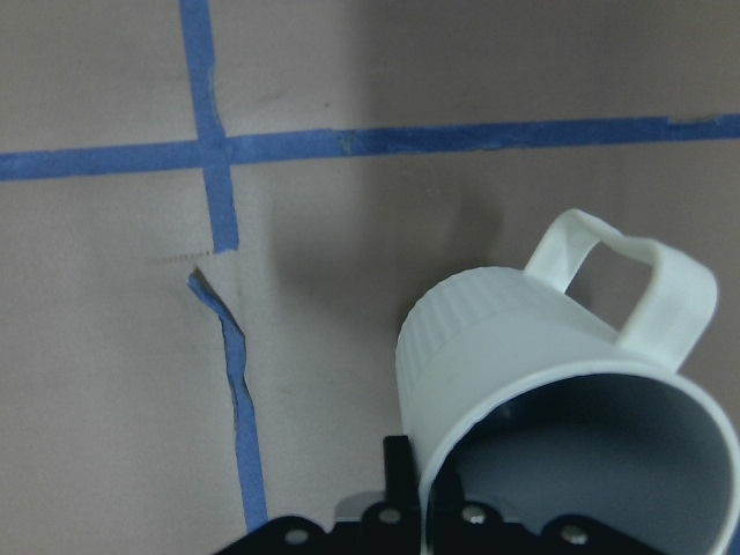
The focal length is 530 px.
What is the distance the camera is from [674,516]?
5.97 inches

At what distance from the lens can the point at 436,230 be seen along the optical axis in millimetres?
222

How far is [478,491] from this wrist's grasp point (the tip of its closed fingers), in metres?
0.044

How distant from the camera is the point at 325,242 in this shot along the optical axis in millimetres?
219

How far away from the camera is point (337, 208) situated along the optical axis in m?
0.216

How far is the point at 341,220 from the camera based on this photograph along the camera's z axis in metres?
0.217

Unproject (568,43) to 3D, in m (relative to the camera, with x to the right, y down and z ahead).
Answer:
(0.075, -0.090, 0.207)

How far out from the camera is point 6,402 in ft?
0.738

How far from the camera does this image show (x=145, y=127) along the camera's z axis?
201 mm

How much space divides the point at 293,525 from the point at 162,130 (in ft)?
0.511

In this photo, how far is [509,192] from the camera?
0.722 ft

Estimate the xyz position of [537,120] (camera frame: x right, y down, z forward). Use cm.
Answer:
(6.5, -6.2, 21.3)

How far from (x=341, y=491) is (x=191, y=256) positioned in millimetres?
130

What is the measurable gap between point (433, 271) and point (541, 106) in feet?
0.258

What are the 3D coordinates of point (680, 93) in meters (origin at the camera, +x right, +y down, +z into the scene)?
(0.124, -0.074, 0.216)

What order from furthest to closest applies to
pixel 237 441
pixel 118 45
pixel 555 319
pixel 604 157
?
pixel 237 441
pixel 604 157
pixel 118 45
pixel 555 319

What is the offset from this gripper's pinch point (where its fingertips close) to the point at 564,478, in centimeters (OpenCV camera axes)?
(5.4, 1.2, 2.6)

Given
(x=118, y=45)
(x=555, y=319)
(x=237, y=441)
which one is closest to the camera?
(x=555, y=319)

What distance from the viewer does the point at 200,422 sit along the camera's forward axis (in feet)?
0.774

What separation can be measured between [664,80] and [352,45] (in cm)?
12.6

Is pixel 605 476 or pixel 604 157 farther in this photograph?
pixel 604 157

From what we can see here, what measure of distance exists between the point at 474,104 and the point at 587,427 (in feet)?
0.424

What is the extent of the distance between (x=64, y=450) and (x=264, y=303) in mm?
111

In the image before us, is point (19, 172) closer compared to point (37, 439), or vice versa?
point (19, 172)

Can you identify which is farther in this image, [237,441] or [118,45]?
[237,441]

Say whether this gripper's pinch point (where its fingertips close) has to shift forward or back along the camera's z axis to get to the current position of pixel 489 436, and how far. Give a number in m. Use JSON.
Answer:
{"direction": "forward", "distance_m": 0.060}

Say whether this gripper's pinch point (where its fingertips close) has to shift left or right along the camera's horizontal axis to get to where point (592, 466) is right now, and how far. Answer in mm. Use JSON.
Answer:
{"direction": "right", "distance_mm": 62}
